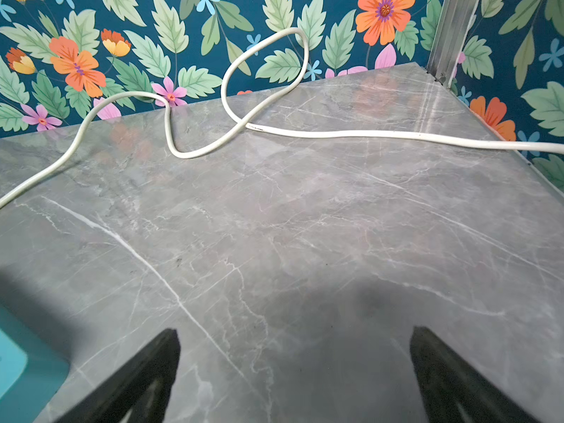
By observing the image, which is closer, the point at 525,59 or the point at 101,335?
the point at 101,335

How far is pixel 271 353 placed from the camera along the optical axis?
165 millimetres

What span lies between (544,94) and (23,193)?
654 mm

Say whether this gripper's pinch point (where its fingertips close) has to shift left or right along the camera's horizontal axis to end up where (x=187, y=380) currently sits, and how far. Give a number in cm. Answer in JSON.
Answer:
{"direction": "left", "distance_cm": 6.7}

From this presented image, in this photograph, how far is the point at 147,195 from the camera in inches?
11.20

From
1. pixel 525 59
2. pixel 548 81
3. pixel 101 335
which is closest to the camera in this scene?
pixel 101 335

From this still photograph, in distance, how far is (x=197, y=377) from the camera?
16.3 cm

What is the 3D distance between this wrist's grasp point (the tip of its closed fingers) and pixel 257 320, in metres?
0.089

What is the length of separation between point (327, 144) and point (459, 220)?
0.156 meters

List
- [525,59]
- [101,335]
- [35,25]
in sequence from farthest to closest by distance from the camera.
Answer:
[35,25] → [525,59] → [101,335]

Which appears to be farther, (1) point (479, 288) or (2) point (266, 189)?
(2) point (266, 189)

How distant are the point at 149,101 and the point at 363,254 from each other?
16.81 inches

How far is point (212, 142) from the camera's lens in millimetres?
330

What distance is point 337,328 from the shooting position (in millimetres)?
167

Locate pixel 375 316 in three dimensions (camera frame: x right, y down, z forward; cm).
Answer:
(6.7, 6.9, 16.8)

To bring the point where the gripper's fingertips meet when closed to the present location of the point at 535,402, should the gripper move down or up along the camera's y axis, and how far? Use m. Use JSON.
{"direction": "down", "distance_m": 0.050}

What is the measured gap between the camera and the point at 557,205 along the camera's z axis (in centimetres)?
19.7

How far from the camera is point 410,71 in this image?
0.379m

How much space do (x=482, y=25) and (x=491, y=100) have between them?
0.102 metres

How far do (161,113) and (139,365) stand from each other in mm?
431

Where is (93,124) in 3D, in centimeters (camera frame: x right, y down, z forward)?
(-33.6, -14.5, 42.9)

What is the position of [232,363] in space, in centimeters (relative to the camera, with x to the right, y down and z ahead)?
(-3.3, 9.6, 16.4)

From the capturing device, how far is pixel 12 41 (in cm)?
34.9

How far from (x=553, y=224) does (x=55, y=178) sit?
0.559 meters

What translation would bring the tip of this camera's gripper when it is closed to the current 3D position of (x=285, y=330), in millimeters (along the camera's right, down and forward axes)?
(0, 31, 75)

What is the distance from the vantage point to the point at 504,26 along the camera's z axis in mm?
294

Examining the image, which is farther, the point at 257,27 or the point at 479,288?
the point at 257,27
